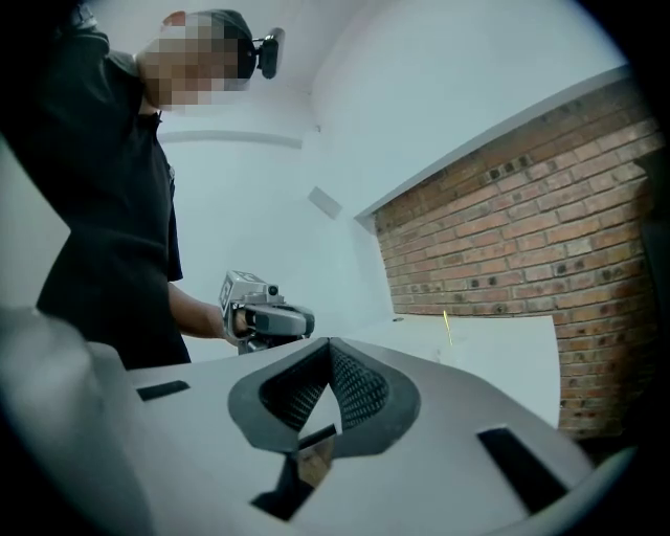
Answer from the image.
- lens-to-pixel column 365, row 182 distance: 84.3 centimetres
- pixel column 303, row 231 z distance from camera: 99.7 centimetres
- pixel column 352, row 204 depth: 96.8 centimetres
- real distance pixel column 309, row 197 to pixel column 352, row 204: 30.3 centimetres
- pixel column 309, row 197 z-depth: 103.0 centimetres
- pixel column 289, row 290 depth (from camera): 89.0 centimetres
